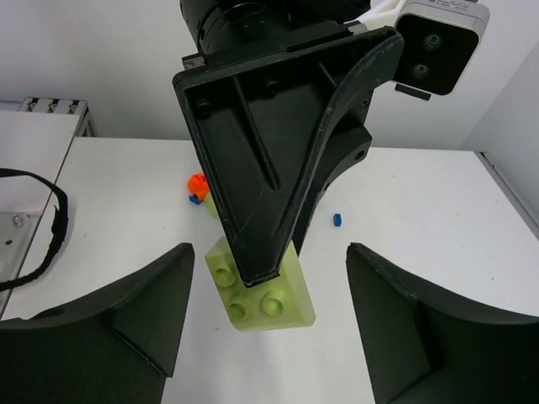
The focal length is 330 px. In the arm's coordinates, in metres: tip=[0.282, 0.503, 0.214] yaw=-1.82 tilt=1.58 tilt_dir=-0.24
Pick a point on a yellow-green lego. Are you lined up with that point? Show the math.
Yellow-green lego: at (274, 305)
Going straight down, the gripper lands at: (269, 254)
Gap right in the image ≈ 0.002 m
Gap up in the image ≈ -0.027 m
Image right, in the arm's axes = (cos(yaw), sin(yaw)) = (cos(-1.82), sin(-1.82)) = (-0.247, -0.969)
Image up, in the arm's axes = (-sin(yaw), cos(yaw)) = (0.969, -0.247)
Move = gap right × image right + gap up × image up = 0.002 × (-0.247, -0.969) + (-0.027) × (0.969, -0.247) = (-0.027, 0.005) m
Goal = tip + move = (0.282, 0.503) + (-0.027, 0.005) = (0.255, 0.508) m
Distance to move = √((-0.027)² + 0.005²) = 0.027 m
Lined up (within 0.02 m)? 0.027 ≥ 0.02, so no
